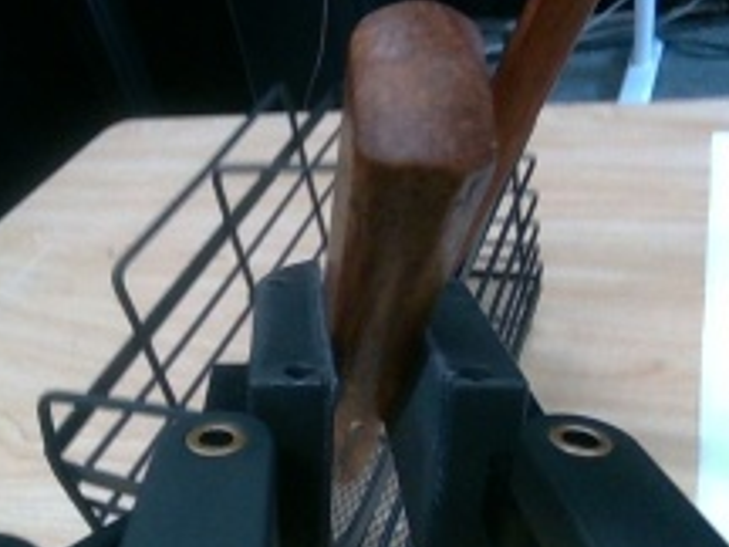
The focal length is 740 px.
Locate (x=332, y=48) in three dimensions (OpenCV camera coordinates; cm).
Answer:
(-7.1, -46.9, 154.9)

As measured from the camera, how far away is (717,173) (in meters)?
0.434

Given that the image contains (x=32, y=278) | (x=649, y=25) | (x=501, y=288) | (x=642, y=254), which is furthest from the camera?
(x=649, y=25)

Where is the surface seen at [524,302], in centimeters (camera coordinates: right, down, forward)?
(7.0, 1.3, 33.5)

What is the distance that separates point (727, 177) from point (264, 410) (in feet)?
1.369

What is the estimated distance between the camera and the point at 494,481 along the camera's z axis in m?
0.080

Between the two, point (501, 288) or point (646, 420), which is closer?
point (646, 420)

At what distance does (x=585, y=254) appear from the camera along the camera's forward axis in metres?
0.398

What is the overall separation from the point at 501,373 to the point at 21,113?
4.673 ft

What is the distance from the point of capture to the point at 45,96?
1362 mm

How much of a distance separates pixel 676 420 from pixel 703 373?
0.096ft

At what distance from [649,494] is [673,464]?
24.5 centimetres

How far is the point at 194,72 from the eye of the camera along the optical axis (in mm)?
1586

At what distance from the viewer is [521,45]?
0.158 meters

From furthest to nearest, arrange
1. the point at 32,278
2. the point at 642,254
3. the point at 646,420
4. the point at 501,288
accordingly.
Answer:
the point at 32,278 → the point at 642,254 → the point at 501,288 → the point at 646,420

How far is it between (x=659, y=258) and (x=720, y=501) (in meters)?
0.144

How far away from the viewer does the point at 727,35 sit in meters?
1.963

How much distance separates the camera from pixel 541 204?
0.443 meters

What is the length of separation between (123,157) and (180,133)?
0.055 meters

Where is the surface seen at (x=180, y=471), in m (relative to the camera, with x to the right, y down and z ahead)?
(-0.017, 0.018, 0.064)

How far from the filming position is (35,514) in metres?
0.321

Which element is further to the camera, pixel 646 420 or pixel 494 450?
pixel 646 420

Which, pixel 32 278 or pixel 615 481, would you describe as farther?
pixel 32 278
